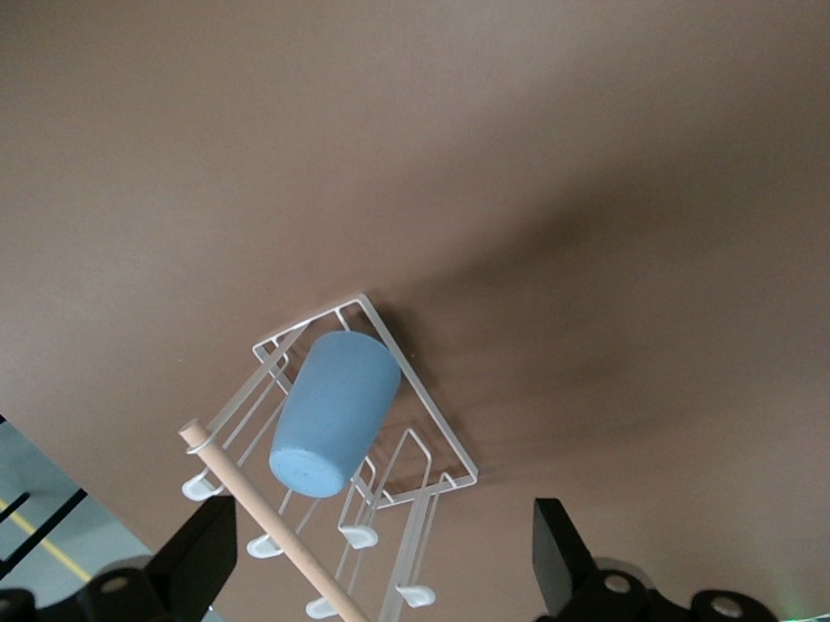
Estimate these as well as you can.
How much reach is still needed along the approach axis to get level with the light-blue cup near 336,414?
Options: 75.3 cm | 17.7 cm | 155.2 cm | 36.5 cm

17.7 cm

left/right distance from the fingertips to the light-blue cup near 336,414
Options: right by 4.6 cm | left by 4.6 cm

left by 4.6 cm

